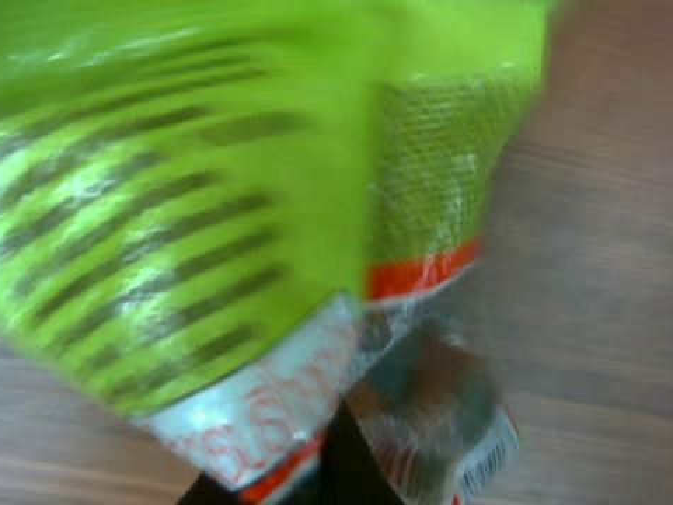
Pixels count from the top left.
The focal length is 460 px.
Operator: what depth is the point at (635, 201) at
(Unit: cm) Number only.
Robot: 18.0
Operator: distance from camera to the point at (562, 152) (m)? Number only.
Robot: 0.171
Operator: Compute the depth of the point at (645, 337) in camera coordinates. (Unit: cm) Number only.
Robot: 19.4
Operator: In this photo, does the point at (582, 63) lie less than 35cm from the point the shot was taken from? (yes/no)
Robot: yes
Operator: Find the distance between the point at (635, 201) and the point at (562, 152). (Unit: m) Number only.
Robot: 0.037
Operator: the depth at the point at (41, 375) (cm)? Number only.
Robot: 15.2
